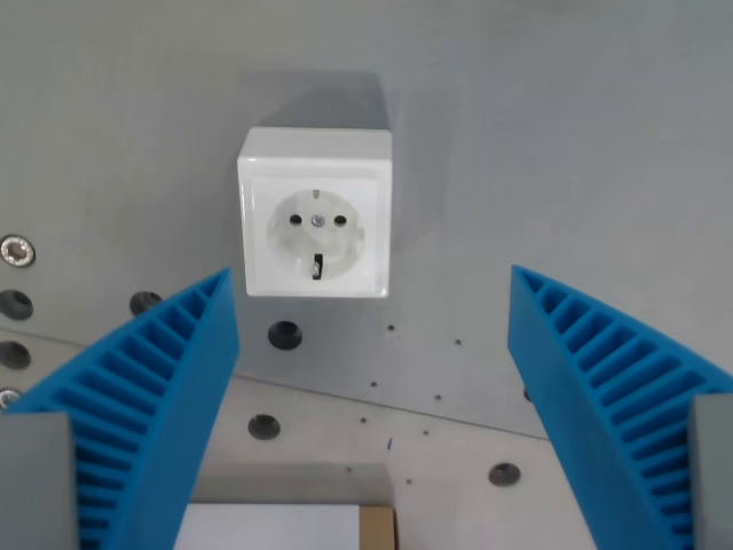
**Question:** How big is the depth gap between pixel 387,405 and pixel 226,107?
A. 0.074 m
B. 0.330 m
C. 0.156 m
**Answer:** A

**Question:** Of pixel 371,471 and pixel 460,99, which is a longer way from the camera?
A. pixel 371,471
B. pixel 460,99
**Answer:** A

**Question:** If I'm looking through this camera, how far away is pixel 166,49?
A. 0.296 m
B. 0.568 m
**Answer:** A

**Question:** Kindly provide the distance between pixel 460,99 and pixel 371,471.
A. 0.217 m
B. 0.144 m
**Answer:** A

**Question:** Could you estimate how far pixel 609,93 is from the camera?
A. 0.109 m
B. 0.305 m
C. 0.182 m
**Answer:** B

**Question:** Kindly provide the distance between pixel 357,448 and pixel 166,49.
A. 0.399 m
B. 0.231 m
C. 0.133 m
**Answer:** B

